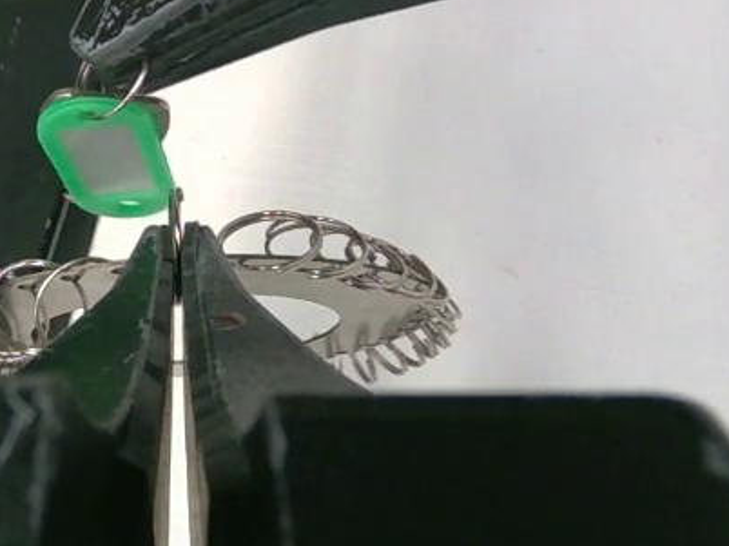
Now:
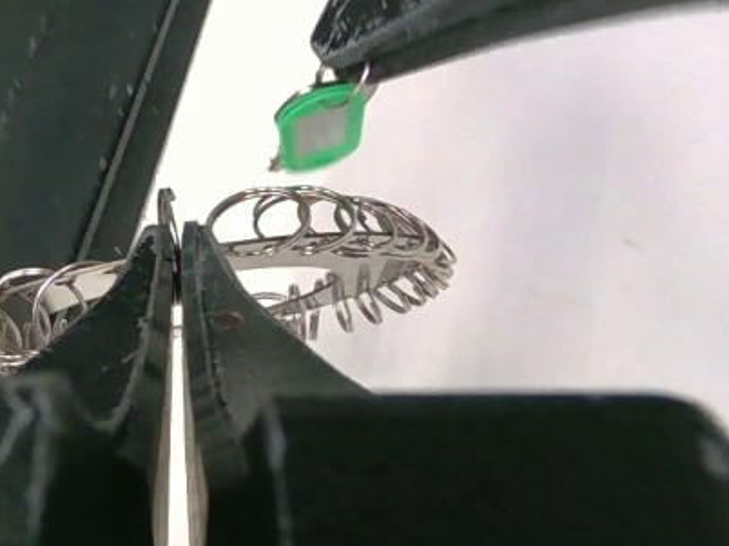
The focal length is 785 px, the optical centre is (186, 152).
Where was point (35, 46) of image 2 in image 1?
out of view
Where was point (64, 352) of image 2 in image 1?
on the gripper
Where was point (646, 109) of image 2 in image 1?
[521, 151]
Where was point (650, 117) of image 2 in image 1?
[524, 157]
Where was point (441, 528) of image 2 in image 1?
on the gripper
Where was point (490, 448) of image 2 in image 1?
on the gripper
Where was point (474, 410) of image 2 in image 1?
on the gripper
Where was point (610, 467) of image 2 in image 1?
on the gripper
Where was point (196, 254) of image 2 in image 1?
on the gripper
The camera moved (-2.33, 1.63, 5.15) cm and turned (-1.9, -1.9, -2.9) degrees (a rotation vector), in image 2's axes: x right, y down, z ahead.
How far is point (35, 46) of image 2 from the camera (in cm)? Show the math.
In image 1: out of view, so can't triangulate
Depth by eye: about 44.0 cm
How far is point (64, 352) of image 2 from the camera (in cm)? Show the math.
In image 1: it moves with the camera, so can't triangulate
Depth by eye: about 8.8 cm
